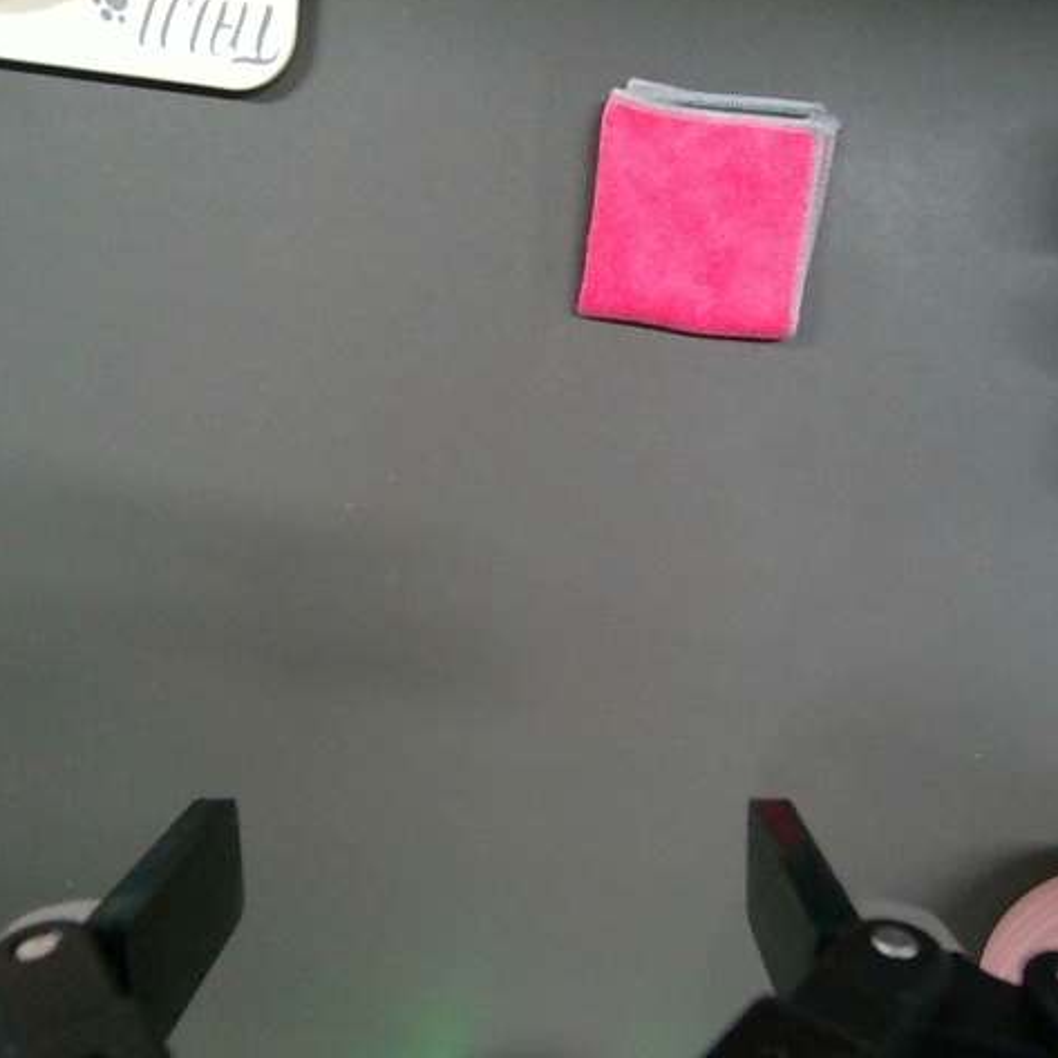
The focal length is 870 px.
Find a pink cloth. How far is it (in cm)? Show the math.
Pixel: (710, 186)
Opposite edges: (691, 333), (722, 98)
Apparent size = sqrt((722 - 691)^2 + (333 - 98)^2) = 237 px
Physical size ≈ 12.3 cm
Distance from the camera = focal length * physical size / apparent size = 870 * 12.3 / 237 = 45.2 cm
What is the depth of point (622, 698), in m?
0.54
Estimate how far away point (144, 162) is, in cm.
49.2
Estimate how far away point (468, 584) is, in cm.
53.1
